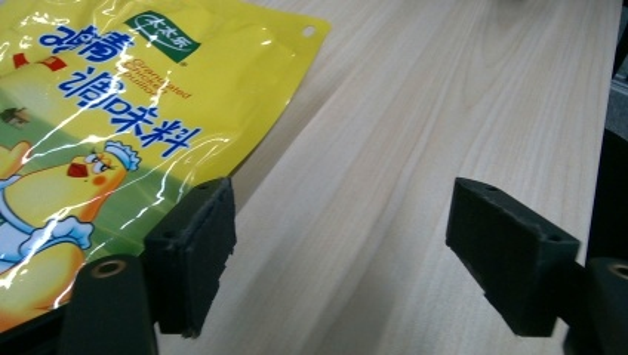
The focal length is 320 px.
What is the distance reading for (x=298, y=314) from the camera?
12.0cm

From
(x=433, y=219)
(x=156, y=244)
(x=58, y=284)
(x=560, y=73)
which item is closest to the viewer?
(x=156, y=244)

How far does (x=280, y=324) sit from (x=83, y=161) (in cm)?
9.6

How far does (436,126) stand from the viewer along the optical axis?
16.7 centimetres

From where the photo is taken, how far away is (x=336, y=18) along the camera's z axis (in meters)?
0.206

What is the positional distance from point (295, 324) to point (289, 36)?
13.4 centimetres

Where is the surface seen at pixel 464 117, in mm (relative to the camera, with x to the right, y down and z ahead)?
(80, -32, 171)

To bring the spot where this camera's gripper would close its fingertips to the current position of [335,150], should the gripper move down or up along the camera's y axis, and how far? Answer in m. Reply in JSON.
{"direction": "up", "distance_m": 0.021}

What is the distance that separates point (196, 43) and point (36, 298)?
128 millimetres

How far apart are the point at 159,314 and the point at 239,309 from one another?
58 mm

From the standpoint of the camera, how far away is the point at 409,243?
13.6cm

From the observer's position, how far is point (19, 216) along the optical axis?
0.107 metres

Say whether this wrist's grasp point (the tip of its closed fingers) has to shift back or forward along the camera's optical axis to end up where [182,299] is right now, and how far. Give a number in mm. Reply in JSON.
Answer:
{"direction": "back", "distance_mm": 48}

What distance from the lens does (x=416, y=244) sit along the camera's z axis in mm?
136

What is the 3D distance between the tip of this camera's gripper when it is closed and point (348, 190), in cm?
3.4

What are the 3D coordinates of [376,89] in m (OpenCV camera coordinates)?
(0.035, -0.049, 0.178)

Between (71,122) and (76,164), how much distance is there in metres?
0.020

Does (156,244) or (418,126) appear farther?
(418,126)

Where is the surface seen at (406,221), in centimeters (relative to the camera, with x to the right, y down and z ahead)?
(4.0, 1.9, 14.1)

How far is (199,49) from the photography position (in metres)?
0.164

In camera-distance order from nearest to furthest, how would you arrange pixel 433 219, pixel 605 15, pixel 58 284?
pixel 58 284 → pixel 433 219 → pixel 605 15

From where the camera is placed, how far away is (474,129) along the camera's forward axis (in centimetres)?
16.8

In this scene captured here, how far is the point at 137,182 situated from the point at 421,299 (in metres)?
0.118

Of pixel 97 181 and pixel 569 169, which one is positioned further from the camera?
pixel 569 169

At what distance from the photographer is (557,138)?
16.8 cm

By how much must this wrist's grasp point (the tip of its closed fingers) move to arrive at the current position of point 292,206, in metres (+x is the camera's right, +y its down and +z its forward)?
(-0.019, 0.005, 0.028)

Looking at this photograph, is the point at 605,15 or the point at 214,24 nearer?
the point at 214,24
